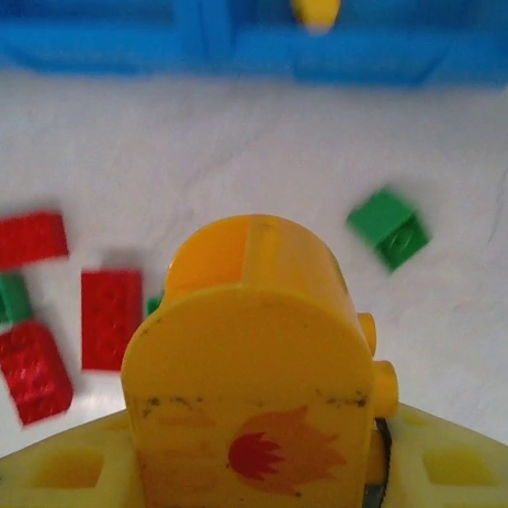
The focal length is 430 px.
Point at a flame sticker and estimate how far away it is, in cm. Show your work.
Position in the image: (278, 454)
Opposite edges: (233, 469), (333, 434)
Apparent size = √((333 - 233)² + (469 - 434)²) = 106 px
Physical size ≈ 1.7 cm
Depth = focal length · physical size / apparent size = 430 · 1.7 / 106 = 6.9 cm
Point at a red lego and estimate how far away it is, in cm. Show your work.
Position in the image: (34, 372)
Opposite edges: (15, 326), (51, 415)
Apparent size = √((51 - 15)² + (415 - 326)²) = 96 px
Physical size ≈ 6.1 cm
Depth = focal length · physical size / apparent size = 430 · 6.1 / 96 = 27.3 cm
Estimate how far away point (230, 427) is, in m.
0.066
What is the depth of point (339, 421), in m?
0.066
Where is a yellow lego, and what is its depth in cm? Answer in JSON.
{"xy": [263, 417], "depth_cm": 6.6}
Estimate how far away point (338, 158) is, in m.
0.263
